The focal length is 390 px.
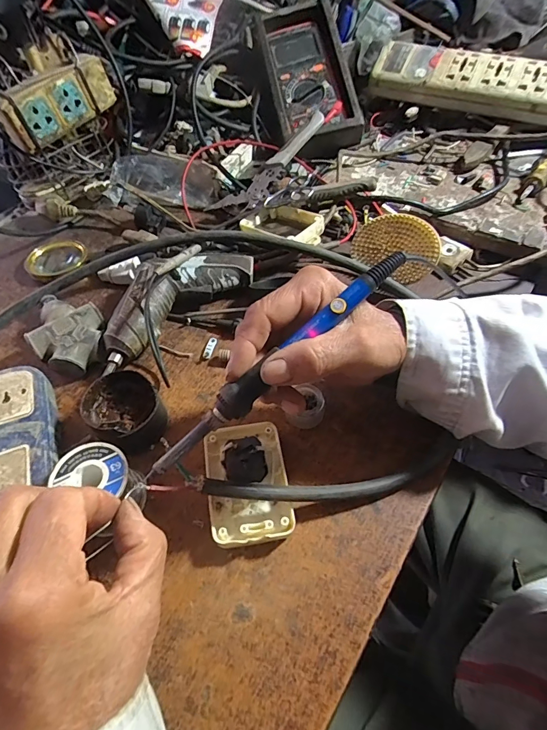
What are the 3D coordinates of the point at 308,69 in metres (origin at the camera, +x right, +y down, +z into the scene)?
(0.050, -0.421, 0.558)

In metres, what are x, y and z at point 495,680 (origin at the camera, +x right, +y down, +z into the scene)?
(0.212, 0.301, 0.374)

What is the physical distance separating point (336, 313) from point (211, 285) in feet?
0.67

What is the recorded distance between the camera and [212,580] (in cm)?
27.2

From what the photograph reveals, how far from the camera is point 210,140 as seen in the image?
535 mm

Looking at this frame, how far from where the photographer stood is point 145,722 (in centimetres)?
17.1

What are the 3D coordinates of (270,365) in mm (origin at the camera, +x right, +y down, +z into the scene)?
(-2, 0, 226)

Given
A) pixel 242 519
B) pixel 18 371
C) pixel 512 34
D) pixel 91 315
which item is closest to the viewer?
pixel 242 519

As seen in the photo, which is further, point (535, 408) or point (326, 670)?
point (535, 408)

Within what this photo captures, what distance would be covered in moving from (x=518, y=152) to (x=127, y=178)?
0.53 metres

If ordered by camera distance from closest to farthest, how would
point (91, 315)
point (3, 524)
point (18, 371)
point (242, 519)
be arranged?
point (3, 524) < point (242, 519) < point (18, 371) < point (91, 315)

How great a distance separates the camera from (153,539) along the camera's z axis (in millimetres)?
205

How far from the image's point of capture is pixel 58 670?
14.6cm

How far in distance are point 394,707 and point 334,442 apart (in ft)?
1.11

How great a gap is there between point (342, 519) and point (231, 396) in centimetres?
13.9

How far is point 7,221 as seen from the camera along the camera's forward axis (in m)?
0.54

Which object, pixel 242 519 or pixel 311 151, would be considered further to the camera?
pixel 311 151

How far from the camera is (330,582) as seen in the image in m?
0.27

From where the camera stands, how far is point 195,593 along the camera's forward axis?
10.53 inches

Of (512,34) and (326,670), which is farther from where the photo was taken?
(512,34)

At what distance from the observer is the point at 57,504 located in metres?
0.17

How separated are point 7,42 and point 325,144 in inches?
15.00

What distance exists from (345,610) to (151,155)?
0.58 meters
